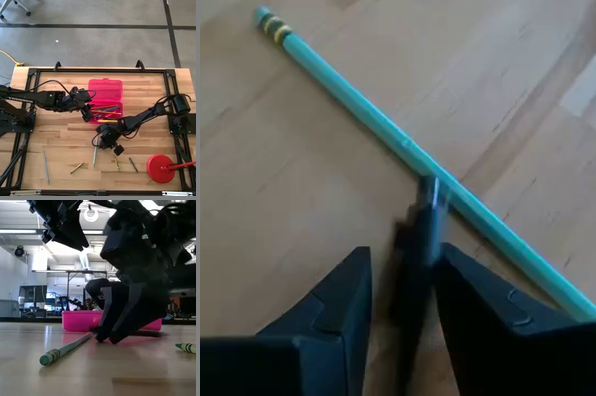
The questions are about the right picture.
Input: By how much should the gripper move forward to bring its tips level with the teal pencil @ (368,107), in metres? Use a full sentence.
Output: Only counting the approach direction, the teal pencil @ (368,107) is forward of the fingertip plane by 0.029 metres.
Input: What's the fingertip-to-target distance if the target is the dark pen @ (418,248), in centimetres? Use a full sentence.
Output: The gap between the jaw tips and the dark pen @ (418,248) is about 0.8 centimetres.
